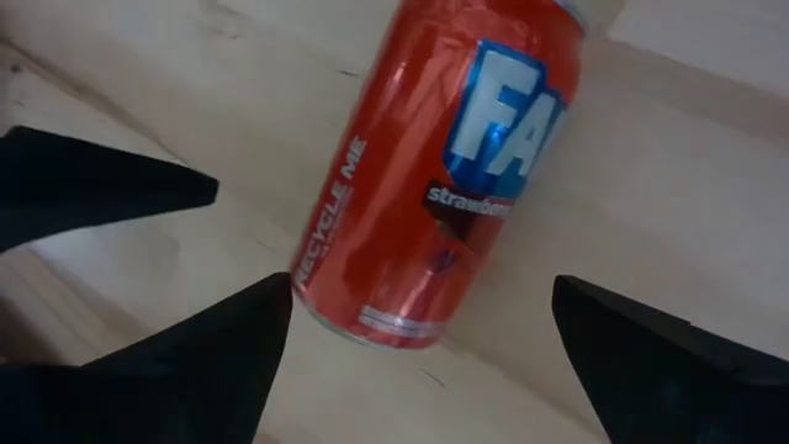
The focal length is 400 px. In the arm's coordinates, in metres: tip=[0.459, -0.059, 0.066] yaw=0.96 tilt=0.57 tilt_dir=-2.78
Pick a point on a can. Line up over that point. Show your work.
Can: pixel (470, 88)
Going straight down, the gripper lands at: (468, 279)
Gap right in the picture ≈ 0.007 m
Gap up in the picture ≈ 0.058 m
Picture right, in the arm's axes = (cos(yaw), sin(yaw)) = (cos(0.96), sin(0.96)) = (0.574, 0.819)
Picture up, in the arm's axes = (-sin(yaw), cos(yaw)) = (-0.819, 0.574)
Move = gap right × picture right + gap up × picture up = 0.007 × (0.574, 0.819) + 0.058 × (-0.819, 0.574) = (-0.043, 0.039) m
Goal = tip + move = (0.459, -0.059) + (-0.043, 0.039) = (0.416, -0.020) m
Distance to move = √((-0.043)² + 0.039²) = 0.058 m
Lined up before moving (within 0.02 m)? 0.058 ≥ 0.02, so no
